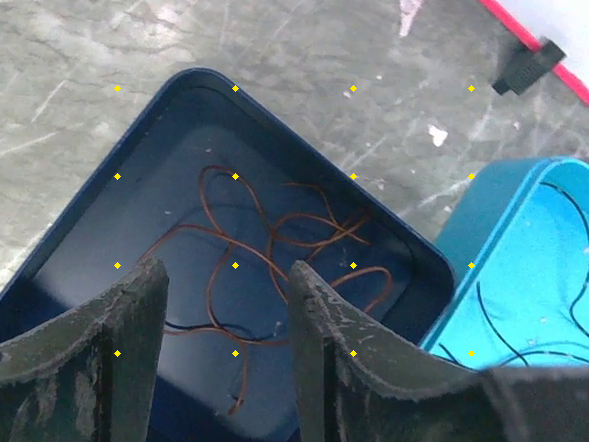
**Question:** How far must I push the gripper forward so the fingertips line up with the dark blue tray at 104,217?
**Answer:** 10.0 cm

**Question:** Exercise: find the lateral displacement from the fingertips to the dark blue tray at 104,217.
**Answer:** Left by 7.8 cm

